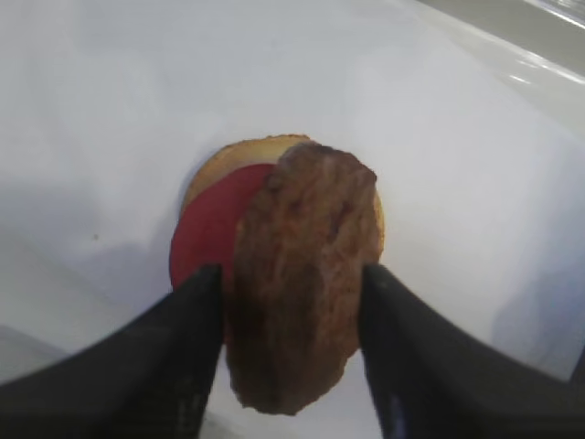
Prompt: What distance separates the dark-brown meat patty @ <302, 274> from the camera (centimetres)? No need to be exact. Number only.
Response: 12

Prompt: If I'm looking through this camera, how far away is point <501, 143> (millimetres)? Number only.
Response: 219

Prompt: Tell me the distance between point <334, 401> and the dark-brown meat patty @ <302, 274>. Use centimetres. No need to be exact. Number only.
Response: 13

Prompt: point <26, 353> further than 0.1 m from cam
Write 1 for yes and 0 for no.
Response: 1

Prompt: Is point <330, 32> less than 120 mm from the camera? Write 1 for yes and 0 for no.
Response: 0

